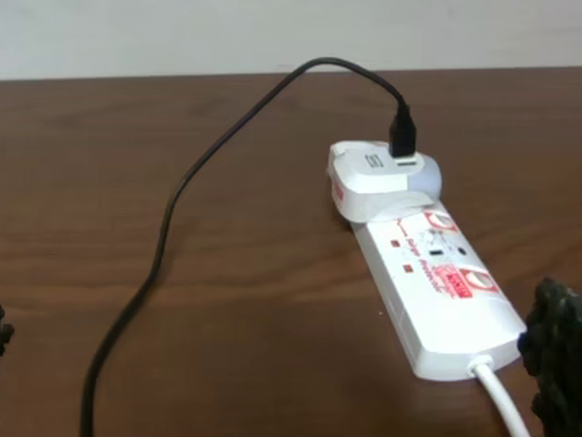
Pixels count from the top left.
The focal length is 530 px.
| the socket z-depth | 31.0 centimeters |
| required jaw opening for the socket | 6.2 centimeters |
